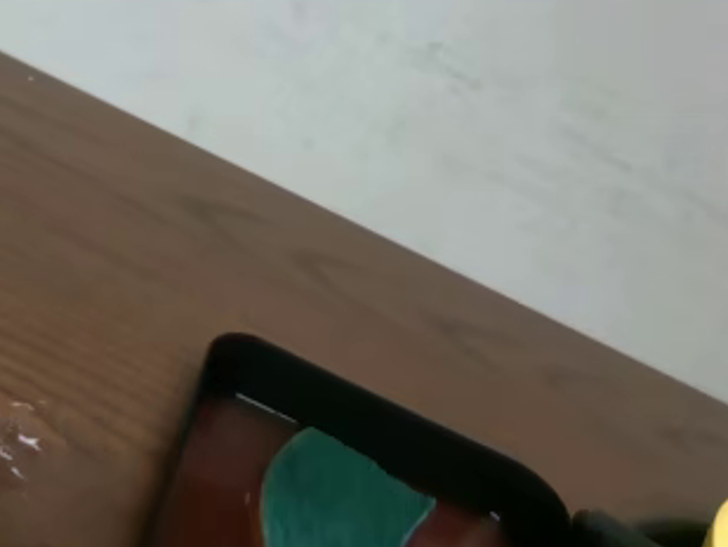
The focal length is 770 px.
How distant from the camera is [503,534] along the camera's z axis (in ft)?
1.259

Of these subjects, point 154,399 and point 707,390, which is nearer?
point 154,399

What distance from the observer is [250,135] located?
0.588 m

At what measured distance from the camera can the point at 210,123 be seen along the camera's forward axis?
1.912 ft

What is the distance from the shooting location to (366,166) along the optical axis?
0.604 m

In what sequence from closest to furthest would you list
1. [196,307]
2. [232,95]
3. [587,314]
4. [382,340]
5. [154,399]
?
[154,399] → [196,307] → [382,340] → [232,95] → [587,314]

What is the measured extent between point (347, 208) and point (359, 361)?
0.196 meters

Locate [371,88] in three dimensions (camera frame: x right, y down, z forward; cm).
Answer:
(0.4, -13.7, 57.4)

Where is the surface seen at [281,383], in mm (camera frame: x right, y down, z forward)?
(-41, 53, 369)

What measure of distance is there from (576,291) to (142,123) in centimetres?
38.1

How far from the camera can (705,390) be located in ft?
2.375

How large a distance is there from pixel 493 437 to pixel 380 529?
0.483 ft

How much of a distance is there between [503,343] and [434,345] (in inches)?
2.93

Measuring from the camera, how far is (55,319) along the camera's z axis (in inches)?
13.68

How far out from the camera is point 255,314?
1.440 ft

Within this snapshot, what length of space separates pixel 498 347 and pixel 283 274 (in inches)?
6.76

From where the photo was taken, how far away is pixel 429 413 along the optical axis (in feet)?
1.467

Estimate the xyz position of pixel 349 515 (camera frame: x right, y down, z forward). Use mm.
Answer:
(-7, 104, 330)

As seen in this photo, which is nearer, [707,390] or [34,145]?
[34,145]

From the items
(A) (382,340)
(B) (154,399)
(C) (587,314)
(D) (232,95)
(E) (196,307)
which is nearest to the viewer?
(B) (154,399)

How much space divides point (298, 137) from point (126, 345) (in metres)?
0.277

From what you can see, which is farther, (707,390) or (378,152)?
(707,390)

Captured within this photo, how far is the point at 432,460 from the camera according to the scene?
0.379 meters
